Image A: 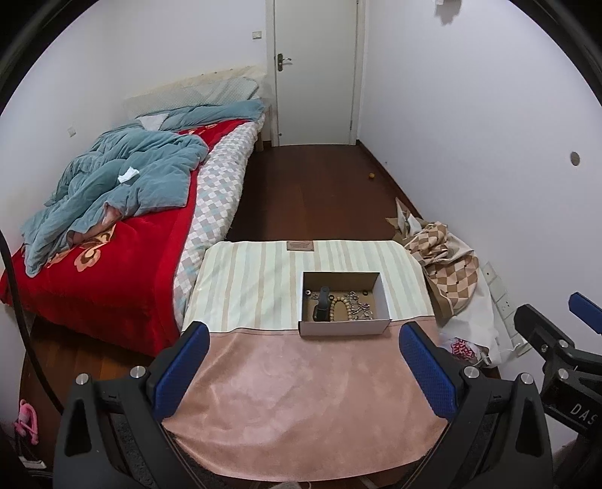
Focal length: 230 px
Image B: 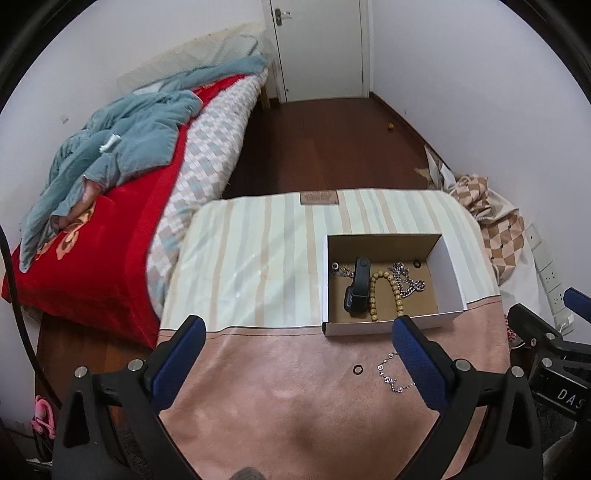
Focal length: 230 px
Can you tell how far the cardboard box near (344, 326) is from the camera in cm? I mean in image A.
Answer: 43.1 cm
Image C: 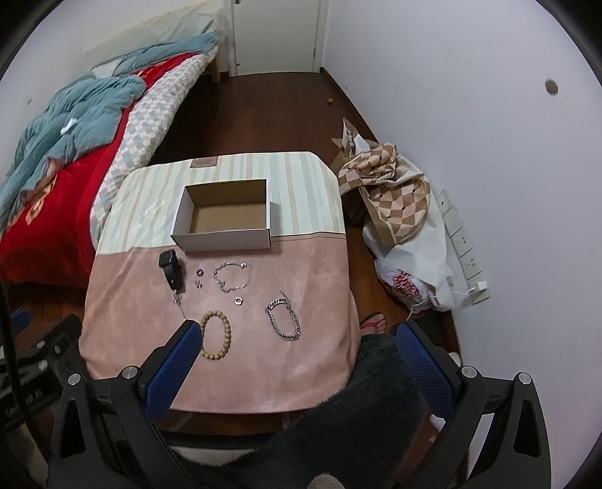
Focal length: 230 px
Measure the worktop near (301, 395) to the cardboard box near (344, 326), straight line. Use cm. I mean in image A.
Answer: 16.2 cm
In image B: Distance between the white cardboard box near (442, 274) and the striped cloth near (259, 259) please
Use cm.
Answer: 29.4 cm
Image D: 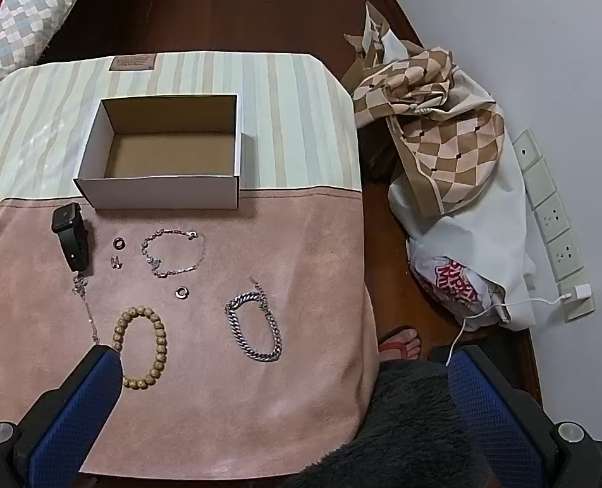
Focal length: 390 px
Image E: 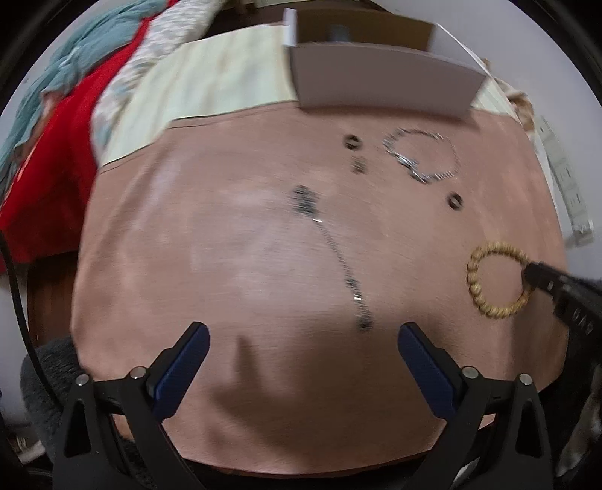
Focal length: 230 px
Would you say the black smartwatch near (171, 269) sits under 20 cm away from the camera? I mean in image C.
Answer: no
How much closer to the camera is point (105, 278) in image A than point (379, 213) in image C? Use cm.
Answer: 30.5 cm
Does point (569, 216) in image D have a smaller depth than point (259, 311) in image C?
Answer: no
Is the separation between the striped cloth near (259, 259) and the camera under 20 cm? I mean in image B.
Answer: no
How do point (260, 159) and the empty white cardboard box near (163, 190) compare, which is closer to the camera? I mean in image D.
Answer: the empty white cardboard box near (163, 190)
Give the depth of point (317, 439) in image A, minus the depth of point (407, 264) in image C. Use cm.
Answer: -44.8 cm
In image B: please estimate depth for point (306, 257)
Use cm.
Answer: 36.8 cm
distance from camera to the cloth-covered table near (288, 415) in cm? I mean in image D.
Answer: 37.0 cm
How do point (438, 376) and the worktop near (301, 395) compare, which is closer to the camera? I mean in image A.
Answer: point (438, 376)
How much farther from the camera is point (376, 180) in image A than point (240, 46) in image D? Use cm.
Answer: 61.7 cm
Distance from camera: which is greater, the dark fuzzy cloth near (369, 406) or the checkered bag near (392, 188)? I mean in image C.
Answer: the checkered bag
